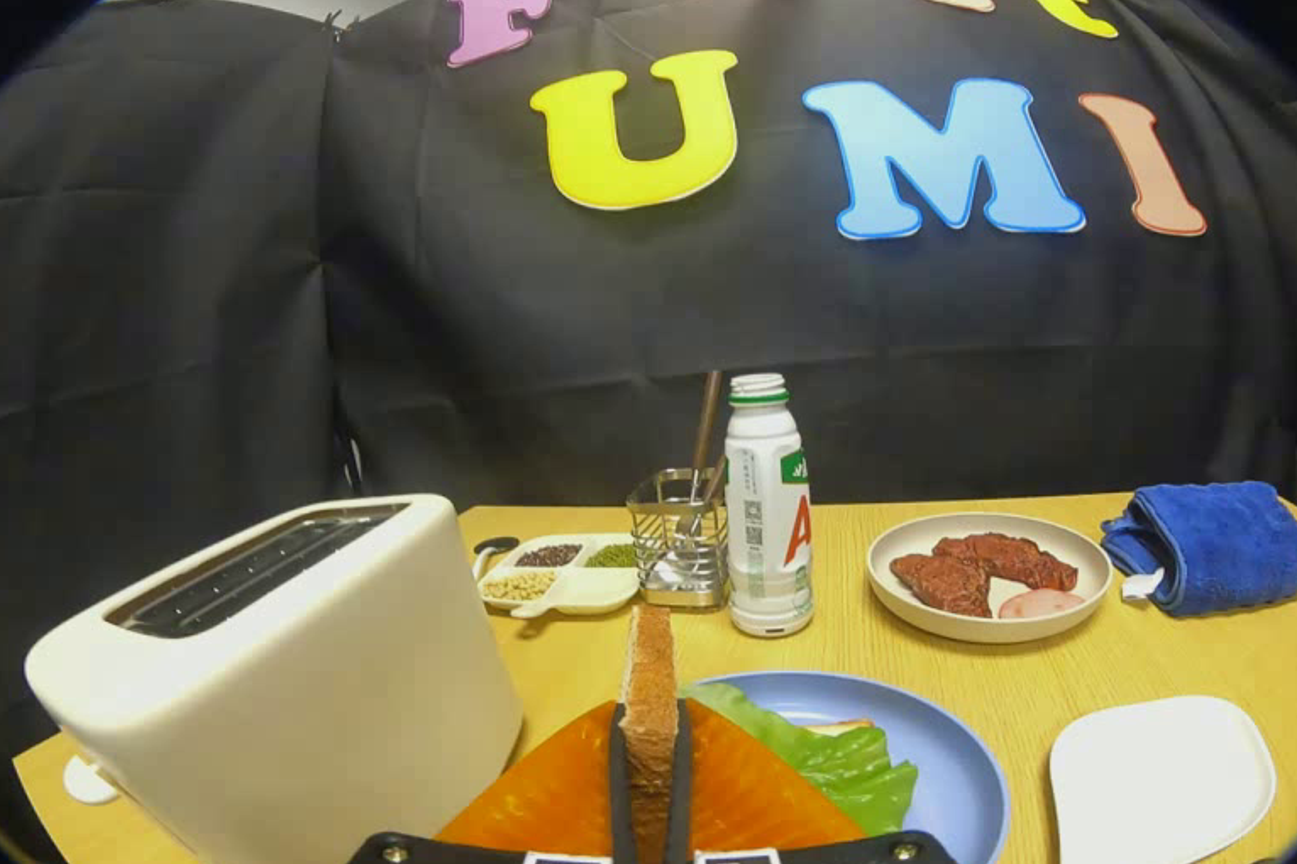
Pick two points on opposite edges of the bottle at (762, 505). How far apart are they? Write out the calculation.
Real size ≈ 5.6 cm
Edges: (727, 507), (809, 504)
Apparent size = √((809 - 727)² + (507 - 504)²) = 82 px
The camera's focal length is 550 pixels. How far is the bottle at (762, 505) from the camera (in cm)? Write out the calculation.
Distance = focal length × real size / apparent size = 550 × 5.6 / 82 = 37.6 cm
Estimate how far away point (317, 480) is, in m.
0.841
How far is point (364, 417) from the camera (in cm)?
87.7
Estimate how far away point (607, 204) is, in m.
0.677
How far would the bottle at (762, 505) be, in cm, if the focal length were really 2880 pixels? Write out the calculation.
Distance = focal length × real size / apparent size = 2880 × 5.6 / 82 = 196.7 cm
